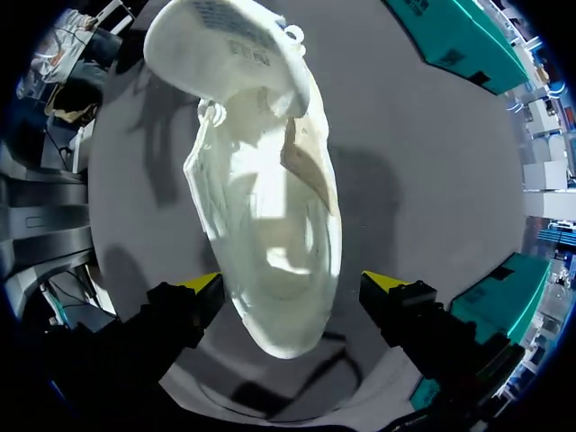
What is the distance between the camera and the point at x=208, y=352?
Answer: 20.7 cm.
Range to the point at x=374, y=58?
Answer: 18.8 cm.
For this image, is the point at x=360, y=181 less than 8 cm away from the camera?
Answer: No.
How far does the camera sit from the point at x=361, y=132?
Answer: 19.4 cm.
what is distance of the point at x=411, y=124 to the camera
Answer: 19.2 cm.
